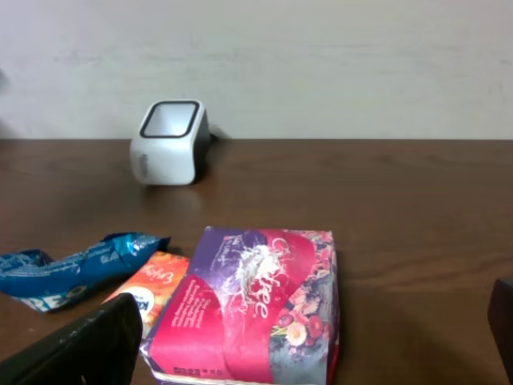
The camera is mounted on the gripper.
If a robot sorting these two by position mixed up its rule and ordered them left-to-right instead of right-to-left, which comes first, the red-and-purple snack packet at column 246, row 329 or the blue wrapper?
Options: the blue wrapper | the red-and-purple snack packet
the blue wrapper
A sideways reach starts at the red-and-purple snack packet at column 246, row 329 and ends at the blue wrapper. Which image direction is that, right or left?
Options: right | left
left
